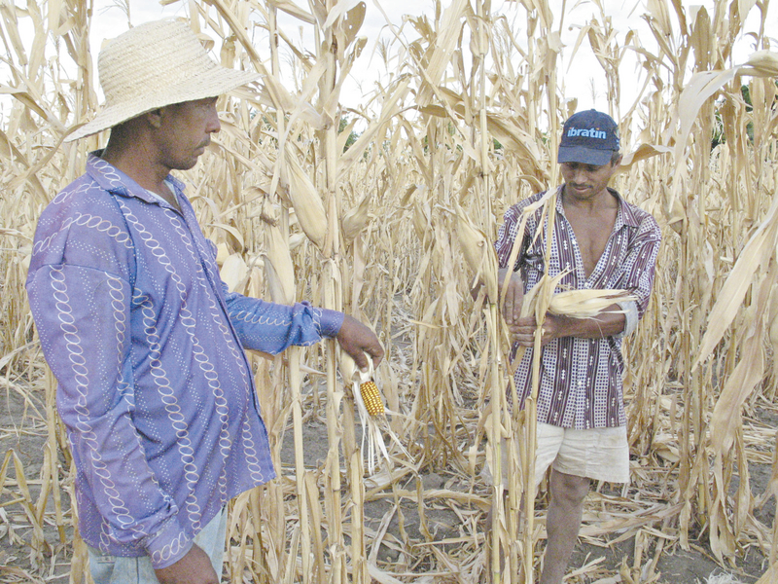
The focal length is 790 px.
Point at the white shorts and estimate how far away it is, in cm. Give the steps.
Position in the image: (579, 454)
Edge pixels: (485, 465), (627, 452)
Span in the image = √((627 − 485)² + (465 − 452)²) = 143 px
Actual span ≈ 40.9 cm
Distance = focal length × actual span ÷ span in the image = 790 × 40.9 ÷ 143 = 226.0 cm
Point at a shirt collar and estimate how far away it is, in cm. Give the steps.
Position in the image: (123, 180)
Edge pixels: (87, 166), (180, 200)
Span in the image = √((180 − 87)² + (200 − 166)²) = 99 px
Actual span ≈ 18.0 cm
Distance = focal length × actual span ÷ span in the image = 790 × 18.0 ÷ 99 = 143.6 cm
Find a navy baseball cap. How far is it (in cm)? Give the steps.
Position in the image: (588, 138)
Edge pixels: (559, 151), (618, 126)
Span in the image = √((618 − 559)² + (151 − 126)²) = 64 px
Actual span ≈ 17.1 cm
Distance = focal length × actual span ÷ span in the image = 790 × 17.1 ÷ 64 = 211.1 cm
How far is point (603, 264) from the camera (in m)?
2.191
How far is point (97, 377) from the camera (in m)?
1.334
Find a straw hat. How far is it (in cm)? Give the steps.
Position in the image: (156, 74)
Edge pixels: (66, 138), (259, 74)
Span in the image = √((259 − 66)² + (138 − 74)²) = 203 px
Actual span ≈ 37.6 cm
Distance = focal length × actual span ÷ span in the image = 790 × 37.6 ÷ 203 = 146.3 cm
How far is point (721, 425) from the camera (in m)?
1.372
